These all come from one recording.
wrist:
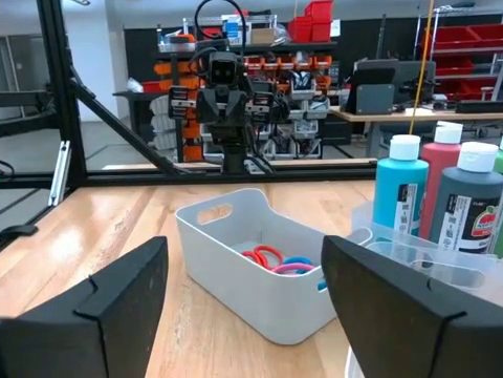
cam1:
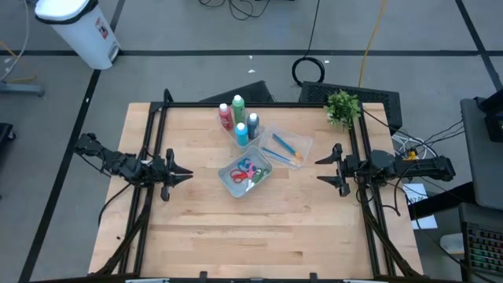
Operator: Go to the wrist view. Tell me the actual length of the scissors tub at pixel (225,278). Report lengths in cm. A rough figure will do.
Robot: 21 centimeters
